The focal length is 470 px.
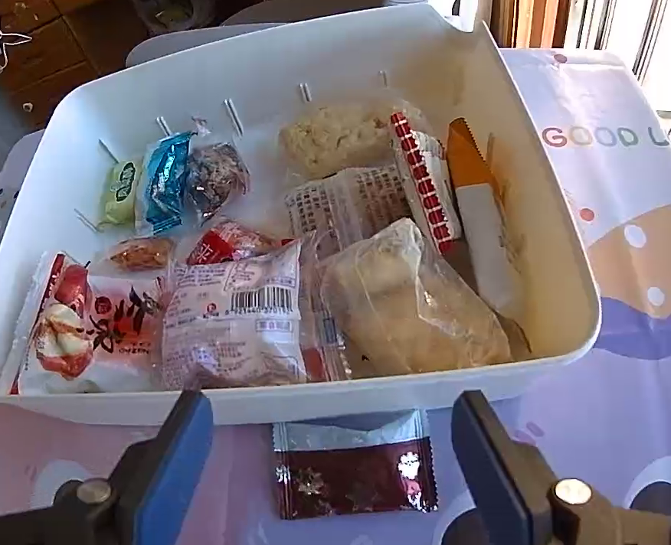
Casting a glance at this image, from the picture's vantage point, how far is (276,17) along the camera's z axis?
30.91 inches

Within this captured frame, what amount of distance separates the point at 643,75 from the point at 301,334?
56.0 centimetres

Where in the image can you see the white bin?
[557,354]

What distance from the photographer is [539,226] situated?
0.680 feet

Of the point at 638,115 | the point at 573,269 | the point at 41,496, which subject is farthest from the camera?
the point at 638,115

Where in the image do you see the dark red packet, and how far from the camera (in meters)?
(356, 473), 0.213 meters

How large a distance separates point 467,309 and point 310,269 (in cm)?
6.8

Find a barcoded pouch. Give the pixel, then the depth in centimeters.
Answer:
(237, 324), 19.0 centimeters

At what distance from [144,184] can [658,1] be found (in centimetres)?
56.0

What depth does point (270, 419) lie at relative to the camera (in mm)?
225

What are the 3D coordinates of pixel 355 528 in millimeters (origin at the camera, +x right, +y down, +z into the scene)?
(10, 127, 207)

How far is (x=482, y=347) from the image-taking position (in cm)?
18.3

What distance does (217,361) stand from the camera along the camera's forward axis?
0.194m

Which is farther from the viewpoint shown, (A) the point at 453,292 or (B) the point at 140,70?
(B) the point at 140,70

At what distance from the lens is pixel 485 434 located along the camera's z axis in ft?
0.297

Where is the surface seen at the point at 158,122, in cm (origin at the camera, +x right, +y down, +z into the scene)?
(-14.1, -12.0, 34.2)

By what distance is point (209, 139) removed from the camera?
35.5 cm

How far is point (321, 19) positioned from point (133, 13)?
1.268 m

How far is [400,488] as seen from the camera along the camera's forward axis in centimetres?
20.6

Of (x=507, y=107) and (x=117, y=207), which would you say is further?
(x=117, y=207)

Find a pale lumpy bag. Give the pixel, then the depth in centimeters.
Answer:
(406, 307), 18.7 centimeters
